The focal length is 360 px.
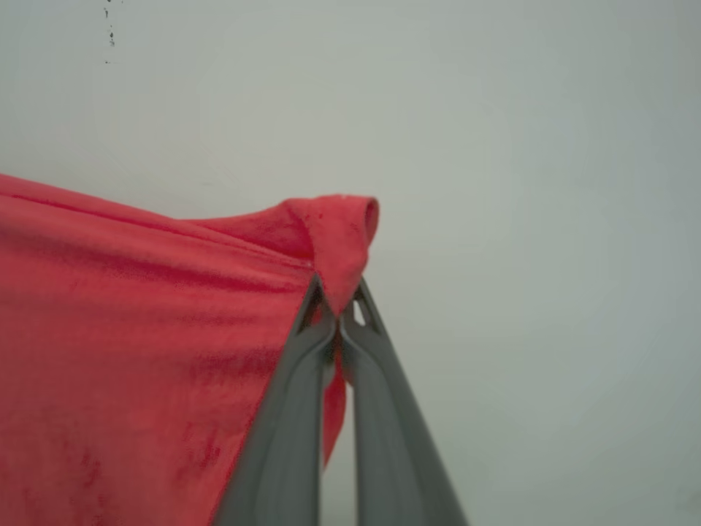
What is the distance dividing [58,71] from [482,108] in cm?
37.5

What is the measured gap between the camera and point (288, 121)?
1.005 ft

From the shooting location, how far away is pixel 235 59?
0.291 metres

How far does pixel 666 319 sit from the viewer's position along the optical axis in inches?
13.82

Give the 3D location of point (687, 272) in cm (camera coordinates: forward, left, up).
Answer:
(33.6, -31.4, -0.9)

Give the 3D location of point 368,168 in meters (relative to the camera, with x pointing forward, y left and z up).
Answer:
(0.317, -0.016, 0.084)

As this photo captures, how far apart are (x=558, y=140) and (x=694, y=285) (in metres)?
0.191

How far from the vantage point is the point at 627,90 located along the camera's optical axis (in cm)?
34.0

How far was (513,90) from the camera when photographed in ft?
1.040

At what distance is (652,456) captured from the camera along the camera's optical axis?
404 millimetres

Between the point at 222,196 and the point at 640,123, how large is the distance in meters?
0.397

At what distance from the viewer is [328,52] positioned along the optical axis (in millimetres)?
294

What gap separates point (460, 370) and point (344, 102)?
0.931 feet

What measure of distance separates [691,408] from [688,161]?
0.259m

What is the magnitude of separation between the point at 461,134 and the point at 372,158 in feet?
0.262

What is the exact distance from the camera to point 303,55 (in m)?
0.291

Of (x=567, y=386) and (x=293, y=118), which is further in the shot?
(x=567, y=386)

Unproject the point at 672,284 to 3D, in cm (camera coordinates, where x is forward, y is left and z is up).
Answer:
(34.0, -30.3, -2.0)

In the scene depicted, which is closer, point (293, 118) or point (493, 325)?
point (293, 118)

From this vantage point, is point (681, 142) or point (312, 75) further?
point (681, 142)

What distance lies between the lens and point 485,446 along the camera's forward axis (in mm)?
405
